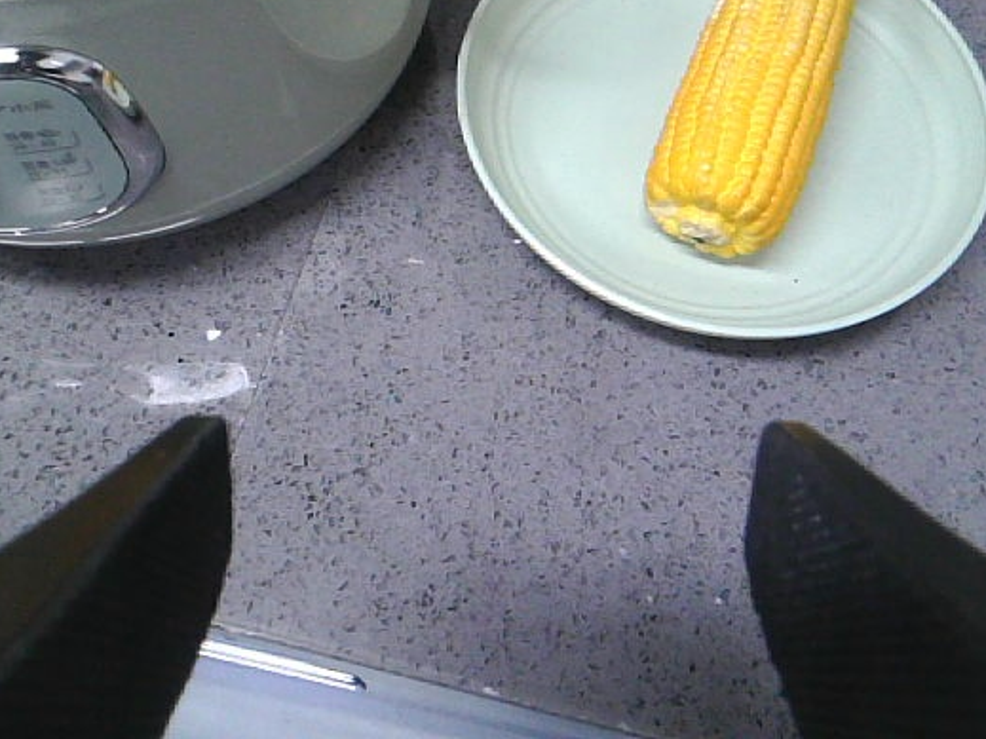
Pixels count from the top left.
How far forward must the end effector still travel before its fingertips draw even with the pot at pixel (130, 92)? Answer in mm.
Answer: 149 mm
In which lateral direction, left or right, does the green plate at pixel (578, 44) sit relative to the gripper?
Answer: Right
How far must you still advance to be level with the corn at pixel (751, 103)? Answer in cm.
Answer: 20.9 cm
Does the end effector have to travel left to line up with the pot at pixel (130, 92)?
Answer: Yep
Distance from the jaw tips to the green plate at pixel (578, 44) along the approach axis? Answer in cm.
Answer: 28.0 cm
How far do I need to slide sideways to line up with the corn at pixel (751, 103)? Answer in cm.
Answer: Right by 8.5 cm
